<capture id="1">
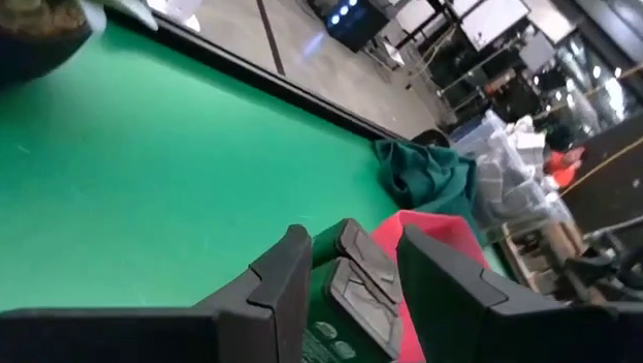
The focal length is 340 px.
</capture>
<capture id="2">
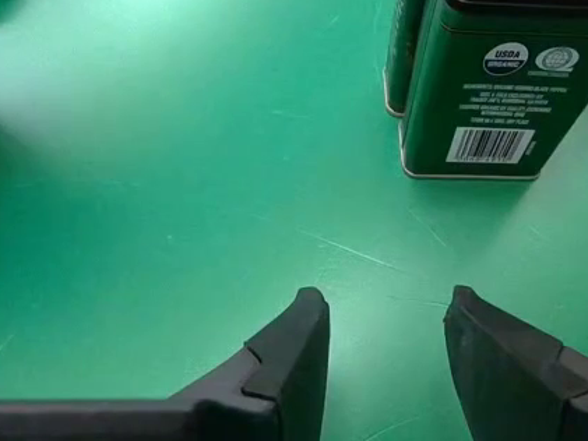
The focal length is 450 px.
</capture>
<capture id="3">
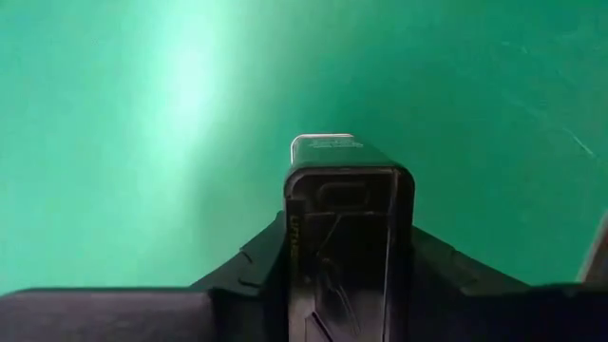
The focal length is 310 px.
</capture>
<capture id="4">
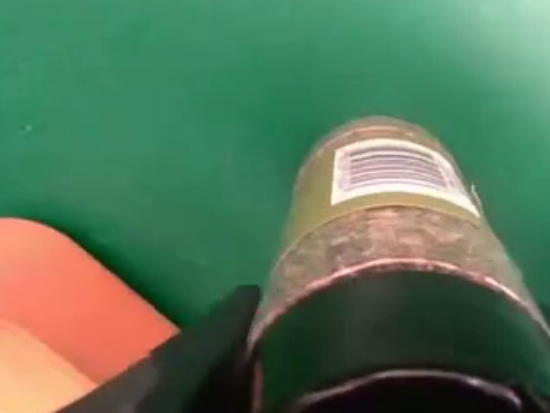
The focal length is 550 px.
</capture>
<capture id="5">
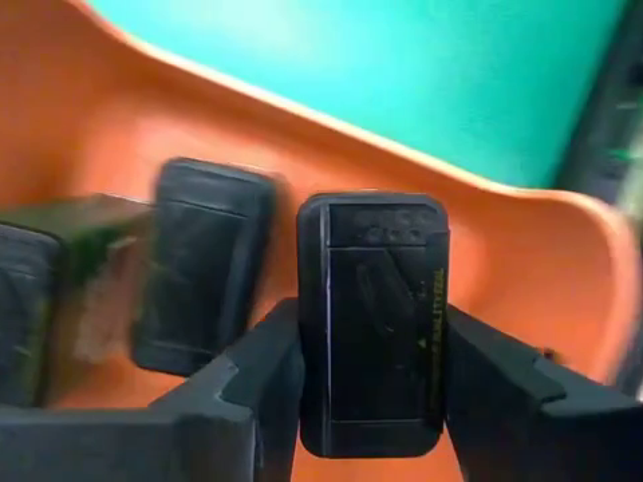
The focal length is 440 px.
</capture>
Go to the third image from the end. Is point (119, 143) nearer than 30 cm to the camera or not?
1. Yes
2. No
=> 1. Yes
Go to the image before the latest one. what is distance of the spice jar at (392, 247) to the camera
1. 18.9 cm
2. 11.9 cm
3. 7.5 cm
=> 3. 7.5 cm
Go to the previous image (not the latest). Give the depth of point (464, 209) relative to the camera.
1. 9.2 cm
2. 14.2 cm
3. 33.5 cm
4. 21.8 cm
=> 1. 9.2 cm
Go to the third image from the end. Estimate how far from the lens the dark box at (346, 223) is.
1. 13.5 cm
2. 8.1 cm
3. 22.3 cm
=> 2. 8.1 cm
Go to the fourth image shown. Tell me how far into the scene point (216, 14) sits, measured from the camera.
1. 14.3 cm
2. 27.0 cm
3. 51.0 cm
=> 1. 14.3 cm
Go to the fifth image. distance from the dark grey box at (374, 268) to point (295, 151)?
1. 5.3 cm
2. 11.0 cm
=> 2. 11.0 cm
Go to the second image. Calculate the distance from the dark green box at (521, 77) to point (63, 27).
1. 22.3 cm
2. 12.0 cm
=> 1. 22.3 cm
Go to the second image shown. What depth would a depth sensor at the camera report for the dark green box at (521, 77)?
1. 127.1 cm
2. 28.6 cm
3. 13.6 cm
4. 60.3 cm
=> 3. 13.6 cm
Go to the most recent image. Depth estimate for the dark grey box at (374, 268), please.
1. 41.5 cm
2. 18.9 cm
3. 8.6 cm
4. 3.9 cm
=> 3. 8.6 cm
